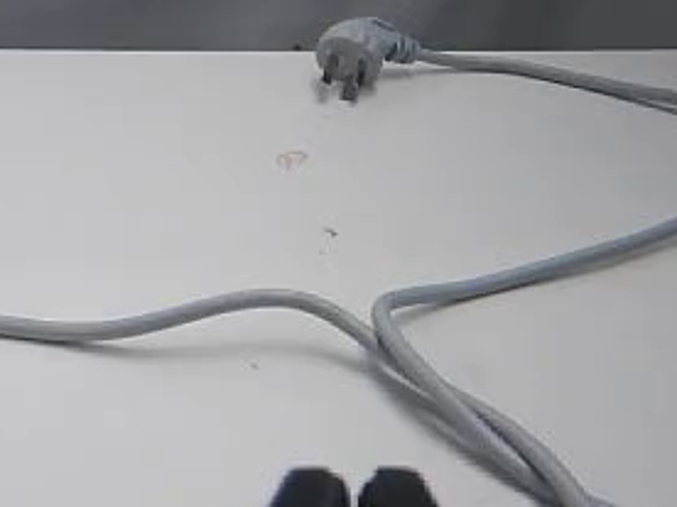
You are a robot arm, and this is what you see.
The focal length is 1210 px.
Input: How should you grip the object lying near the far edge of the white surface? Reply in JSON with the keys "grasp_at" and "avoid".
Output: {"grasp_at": "the moulded plug body", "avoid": "squeezing the metal pins or tugging on the cord"}
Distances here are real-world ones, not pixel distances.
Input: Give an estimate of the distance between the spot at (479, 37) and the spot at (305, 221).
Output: 19.8 inches
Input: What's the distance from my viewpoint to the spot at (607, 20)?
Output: 38.8 inches
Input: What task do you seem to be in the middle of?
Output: Probably handling a power cable
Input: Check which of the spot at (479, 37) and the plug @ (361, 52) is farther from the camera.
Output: the spot at (479, 37)
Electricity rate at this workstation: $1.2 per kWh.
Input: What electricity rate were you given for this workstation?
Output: The electricity rate is $1.2 per kWh.
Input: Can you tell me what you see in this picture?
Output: I see a grey power cable with a three-pin plug lying on a white surface, with the dark tips of my gripper at the bottom edge.
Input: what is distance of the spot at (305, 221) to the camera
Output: 20.6 inches
